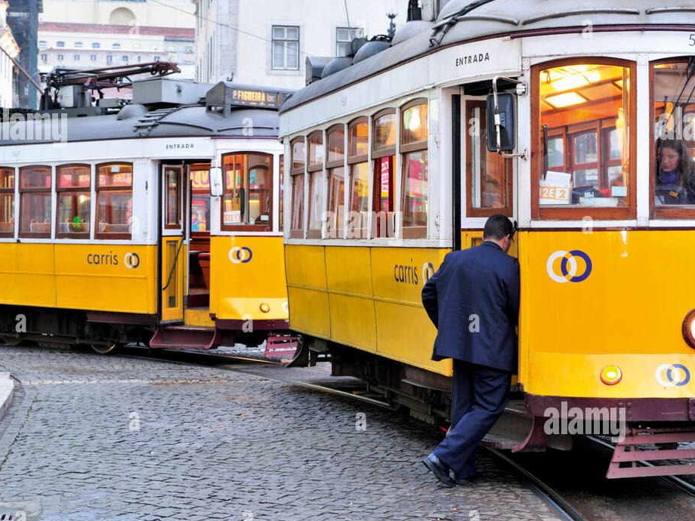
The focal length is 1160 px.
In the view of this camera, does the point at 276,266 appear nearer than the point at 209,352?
Yes

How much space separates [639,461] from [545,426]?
61 centimetres

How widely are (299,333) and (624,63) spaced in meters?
6.08

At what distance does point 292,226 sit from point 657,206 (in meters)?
5.82

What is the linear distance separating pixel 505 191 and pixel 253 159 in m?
7.45

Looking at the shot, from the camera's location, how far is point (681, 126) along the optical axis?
7.17 m

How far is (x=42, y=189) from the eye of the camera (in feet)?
55.0

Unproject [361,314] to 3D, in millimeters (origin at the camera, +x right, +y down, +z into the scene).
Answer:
(122, 473, 10186)

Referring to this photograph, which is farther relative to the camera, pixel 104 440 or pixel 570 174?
pixel 104 440

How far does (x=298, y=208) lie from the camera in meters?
12.2

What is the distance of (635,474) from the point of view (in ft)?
22.2

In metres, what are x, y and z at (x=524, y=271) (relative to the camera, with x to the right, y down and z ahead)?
(1.11, 0.07, 7.30)

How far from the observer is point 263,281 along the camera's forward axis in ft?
48.0

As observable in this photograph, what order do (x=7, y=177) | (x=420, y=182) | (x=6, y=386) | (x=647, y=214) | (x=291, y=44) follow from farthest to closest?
(x=291, y=44)
(x=7, y=177)
(x=6, y=386)
(x=420, y=182)
(x=647, y=214)

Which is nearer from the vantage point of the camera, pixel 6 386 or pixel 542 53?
pixel 542 53

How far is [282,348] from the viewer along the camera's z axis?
13861mm

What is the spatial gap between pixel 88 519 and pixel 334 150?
4874mm

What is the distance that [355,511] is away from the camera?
692cm

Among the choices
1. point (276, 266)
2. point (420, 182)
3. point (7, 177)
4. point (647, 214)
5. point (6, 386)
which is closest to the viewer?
point (647, 214)

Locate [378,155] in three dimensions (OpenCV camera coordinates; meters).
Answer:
(0.25, -0.86, 9.46)

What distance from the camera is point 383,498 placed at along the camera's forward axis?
729cm

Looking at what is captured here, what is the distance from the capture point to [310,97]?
11.5 m

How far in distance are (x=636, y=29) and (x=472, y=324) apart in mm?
2088
